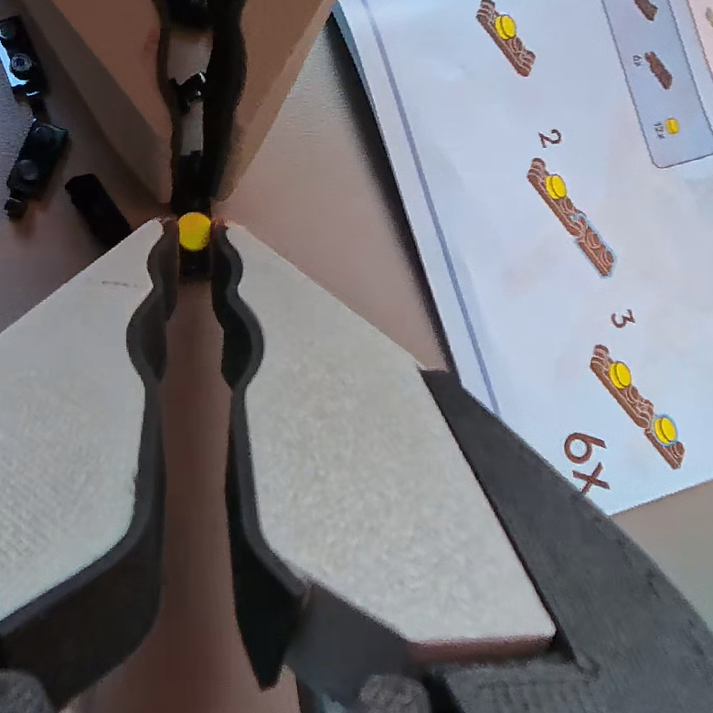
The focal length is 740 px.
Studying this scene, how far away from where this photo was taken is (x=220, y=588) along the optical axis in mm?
151

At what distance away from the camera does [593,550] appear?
0.081 metres

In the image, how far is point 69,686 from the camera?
2.80 inches

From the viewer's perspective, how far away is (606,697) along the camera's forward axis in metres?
0.069

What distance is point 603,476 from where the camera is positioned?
178mm

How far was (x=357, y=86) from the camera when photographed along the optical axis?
17.1cm

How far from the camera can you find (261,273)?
0.374 ft
